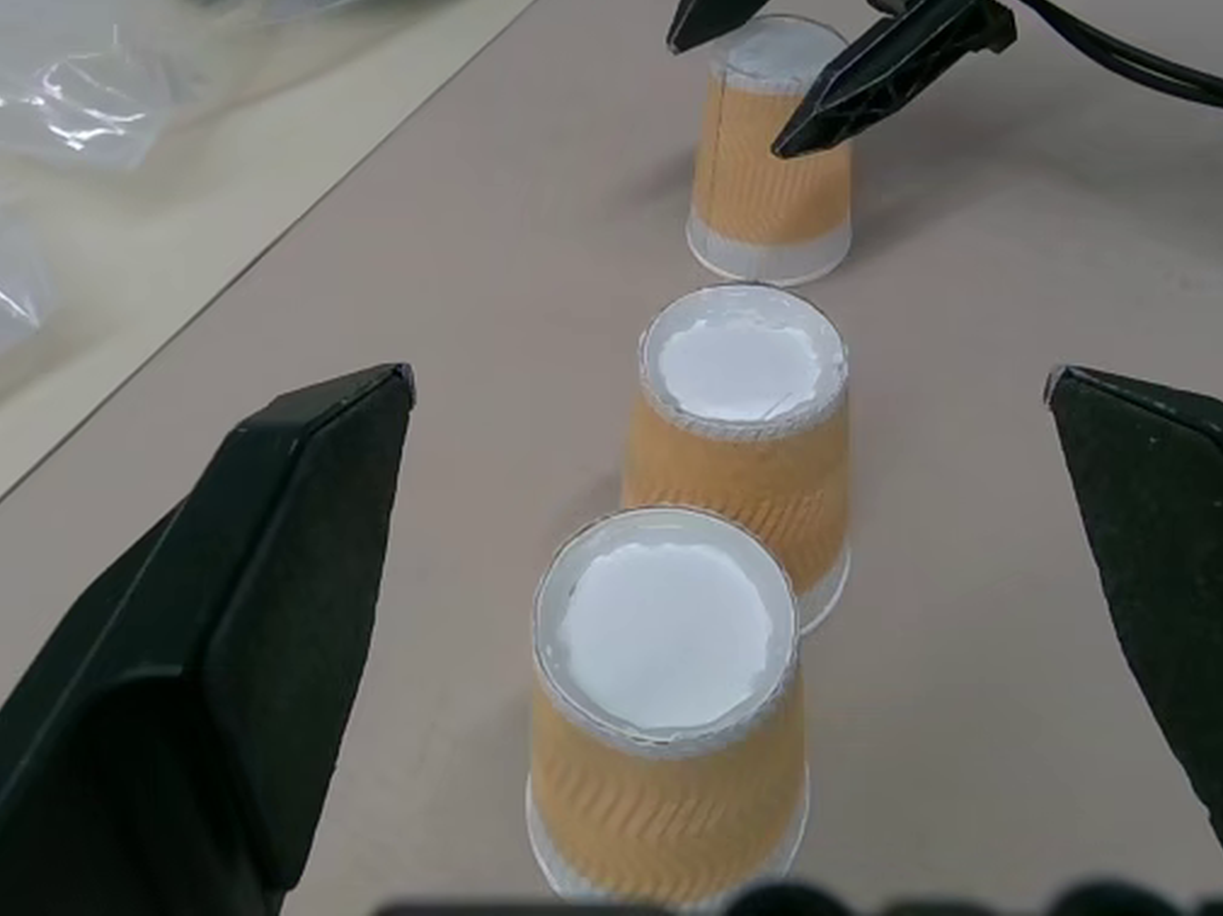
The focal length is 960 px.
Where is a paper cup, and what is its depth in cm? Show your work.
Location: (667, 793)
Edge pixels: (534, 707), (800, 707)
Size in the image = 800 − 534 = 266 px
Physical size ≈ 5.1 cm
Distance = focal length × physical size / size in the image = 960 × 5.1 / 266 = 18.4 cm
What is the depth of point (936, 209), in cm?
40.7
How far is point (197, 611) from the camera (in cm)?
6.1
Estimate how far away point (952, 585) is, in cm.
27.5
